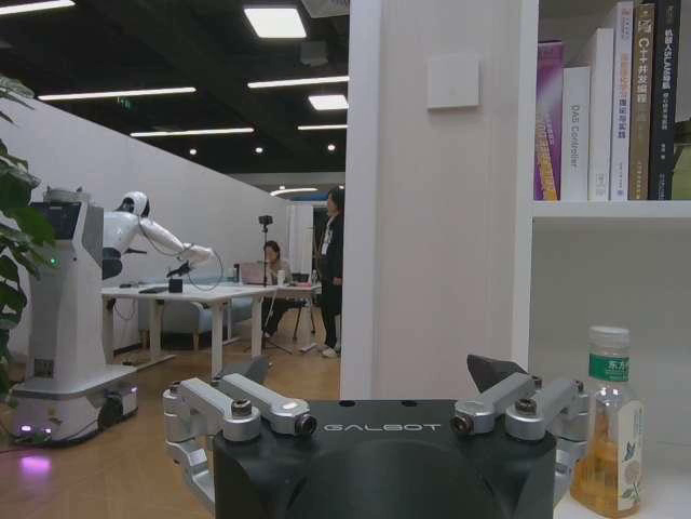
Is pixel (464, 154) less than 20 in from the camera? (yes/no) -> No.
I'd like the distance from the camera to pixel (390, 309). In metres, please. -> About 0.751 m.
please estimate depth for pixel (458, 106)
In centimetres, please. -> About 71.5 cm.
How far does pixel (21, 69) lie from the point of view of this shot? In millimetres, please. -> About 6158 mm.
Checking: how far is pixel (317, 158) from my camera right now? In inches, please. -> About 275.9 in.
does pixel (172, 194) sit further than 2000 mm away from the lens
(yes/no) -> Yes.
